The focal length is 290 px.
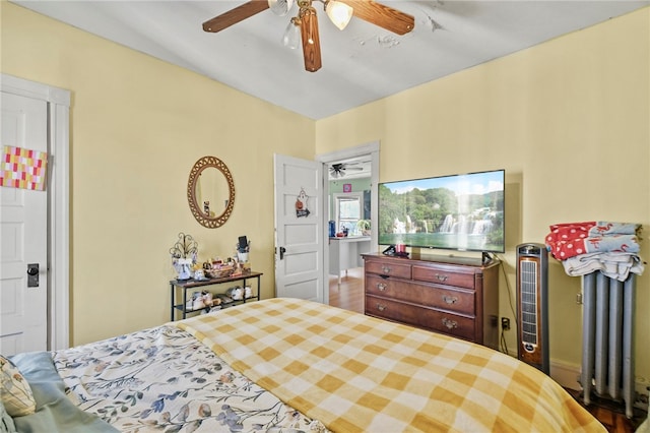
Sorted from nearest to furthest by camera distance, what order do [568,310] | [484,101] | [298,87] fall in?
1. [568,310]
2. [484,101]
3. [298,87]

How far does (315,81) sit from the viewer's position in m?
3.05

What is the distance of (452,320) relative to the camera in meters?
2.37

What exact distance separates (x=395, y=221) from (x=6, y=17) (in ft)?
11.1

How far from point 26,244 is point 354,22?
2.80 meters

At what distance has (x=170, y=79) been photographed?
278 centimetres

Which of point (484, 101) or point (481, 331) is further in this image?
point (484, 101)

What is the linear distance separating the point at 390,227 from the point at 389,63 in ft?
5.14

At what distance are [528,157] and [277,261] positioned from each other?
8.92 ft

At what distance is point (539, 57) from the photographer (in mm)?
2371

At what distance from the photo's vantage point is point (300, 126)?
158 inches

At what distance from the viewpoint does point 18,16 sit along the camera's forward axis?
2.03 meters

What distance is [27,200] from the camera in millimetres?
2062

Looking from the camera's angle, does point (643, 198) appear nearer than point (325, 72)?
Yes

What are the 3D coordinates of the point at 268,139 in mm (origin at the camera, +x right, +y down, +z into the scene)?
(-699, -950, 3623)

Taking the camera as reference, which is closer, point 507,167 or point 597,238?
point 597,238

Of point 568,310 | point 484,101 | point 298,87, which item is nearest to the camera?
point 568,310

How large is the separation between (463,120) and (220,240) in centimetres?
273

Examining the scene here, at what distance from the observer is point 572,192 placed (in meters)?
2.22

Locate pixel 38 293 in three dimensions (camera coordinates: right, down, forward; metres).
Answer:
(-2.05, 0.55, 2.09)

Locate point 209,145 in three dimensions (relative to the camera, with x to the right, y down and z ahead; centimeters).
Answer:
(-121, -74, 306)

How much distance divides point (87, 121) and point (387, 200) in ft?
8.99

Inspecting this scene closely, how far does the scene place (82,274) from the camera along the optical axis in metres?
2.27
